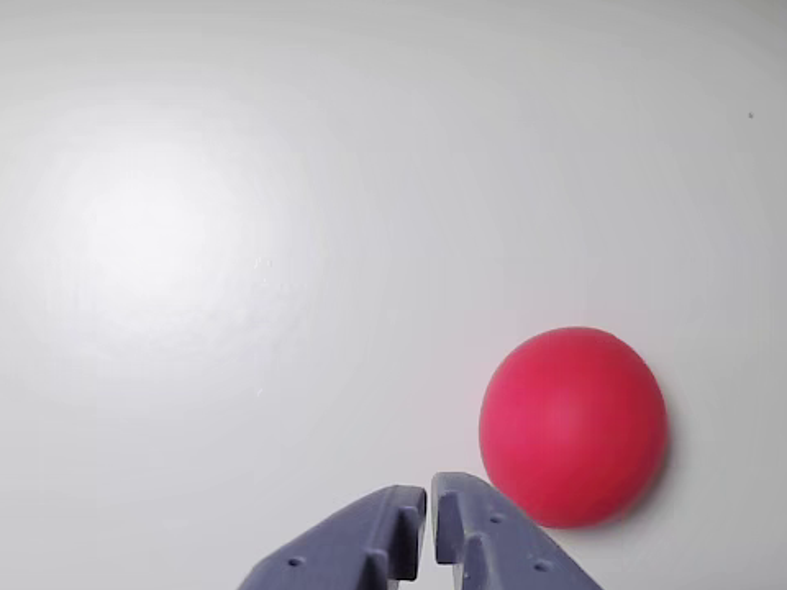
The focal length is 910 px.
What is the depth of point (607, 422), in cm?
24.9
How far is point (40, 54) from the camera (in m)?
0.311
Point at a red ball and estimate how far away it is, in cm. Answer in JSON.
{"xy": [574, 413], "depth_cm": 25.0}
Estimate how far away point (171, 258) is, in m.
0.304
